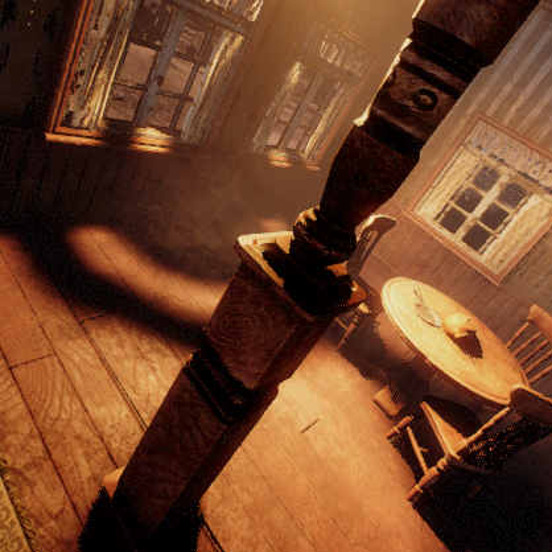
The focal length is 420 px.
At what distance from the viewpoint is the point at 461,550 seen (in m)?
3.07

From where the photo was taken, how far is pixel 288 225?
5.86 metres

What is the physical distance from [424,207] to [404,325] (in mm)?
3097

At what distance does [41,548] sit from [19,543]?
0.09 m

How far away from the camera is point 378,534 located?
284 cm

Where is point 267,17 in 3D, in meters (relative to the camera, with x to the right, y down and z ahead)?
(-0.07, -2.22, 3.41)

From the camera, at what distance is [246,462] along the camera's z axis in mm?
2756

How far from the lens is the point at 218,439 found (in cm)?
162

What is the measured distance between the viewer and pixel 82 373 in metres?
2.66

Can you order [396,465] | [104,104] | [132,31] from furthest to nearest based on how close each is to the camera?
[396,465] > [104,104] > [132,31]

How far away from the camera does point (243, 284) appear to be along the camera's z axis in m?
1.41

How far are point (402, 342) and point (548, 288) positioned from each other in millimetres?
2048

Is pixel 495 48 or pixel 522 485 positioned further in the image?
pixel 522 485

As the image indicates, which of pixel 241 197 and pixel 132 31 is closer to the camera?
pixel 132 31

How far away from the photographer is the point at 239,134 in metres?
4.33

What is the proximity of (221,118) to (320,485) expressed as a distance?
3117 millimetres

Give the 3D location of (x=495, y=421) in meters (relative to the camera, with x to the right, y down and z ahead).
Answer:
(1.35, 0.88, 2.72)

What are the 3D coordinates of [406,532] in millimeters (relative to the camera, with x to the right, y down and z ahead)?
(847, 1649, 2955)

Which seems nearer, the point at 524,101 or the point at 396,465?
the point at 396,465

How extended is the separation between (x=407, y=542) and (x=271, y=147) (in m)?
3.91

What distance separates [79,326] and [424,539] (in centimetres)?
268

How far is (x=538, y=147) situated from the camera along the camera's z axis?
4.96m

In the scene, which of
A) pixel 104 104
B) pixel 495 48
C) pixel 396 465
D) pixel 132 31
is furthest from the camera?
pixel 396 465
